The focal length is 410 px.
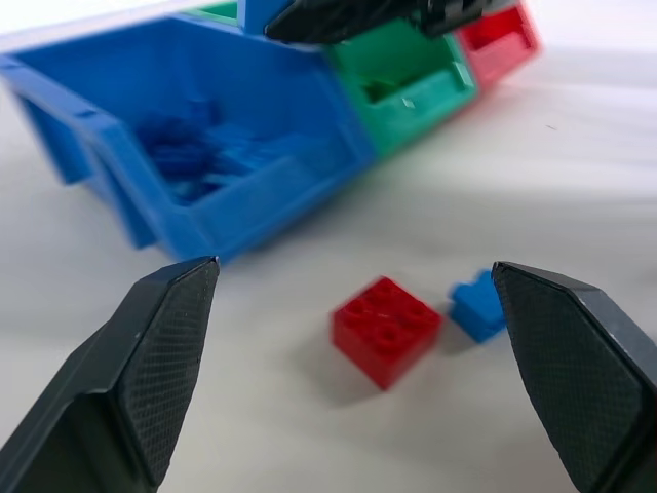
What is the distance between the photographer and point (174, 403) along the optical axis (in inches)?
2.86

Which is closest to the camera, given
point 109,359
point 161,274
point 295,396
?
point 109,359

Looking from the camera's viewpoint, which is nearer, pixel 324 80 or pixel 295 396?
pixel 295 396

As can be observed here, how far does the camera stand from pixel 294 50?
0.721 ft

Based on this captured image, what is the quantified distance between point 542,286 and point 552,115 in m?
0.289

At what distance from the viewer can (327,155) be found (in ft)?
0.687

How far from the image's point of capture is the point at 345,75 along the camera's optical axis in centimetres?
22.0

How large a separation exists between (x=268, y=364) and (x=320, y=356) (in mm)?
21

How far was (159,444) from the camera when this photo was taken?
0.067m

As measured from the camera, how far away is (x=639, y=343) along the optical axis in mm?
63

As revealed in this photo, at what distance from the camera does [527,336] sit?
86 mm

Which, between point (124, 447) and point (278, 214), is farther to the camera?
point (278, 214)

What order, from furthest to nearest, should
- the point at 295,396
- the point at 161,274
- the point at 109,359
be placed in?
the point at 295,396, the point at 161,274, the point at 109,359

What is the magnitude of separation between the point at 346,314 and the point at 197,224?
72 millimetres

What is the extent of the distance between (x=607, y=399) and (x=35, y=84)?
9.55 inches

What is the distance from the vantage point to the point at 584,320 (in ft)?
0.225

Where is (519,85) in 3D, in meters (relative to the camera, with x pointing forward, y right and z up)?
(0.355, 0.170, 0.144)

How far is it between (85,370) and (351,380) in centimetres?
11.1

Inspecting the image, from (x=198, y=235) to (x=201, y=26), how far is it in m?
0.167

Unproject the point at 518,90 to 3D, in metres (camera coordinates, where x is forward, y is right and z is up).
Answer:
(0.348, 0.166, 0.137)

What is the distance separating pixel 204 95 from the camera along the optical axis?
0.281 metres

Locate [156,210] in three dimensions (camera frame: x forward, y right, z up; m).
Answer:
(0.161, -0.068, 0.015)

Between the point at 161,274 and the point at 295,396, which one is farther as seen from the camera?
the point at 295,396
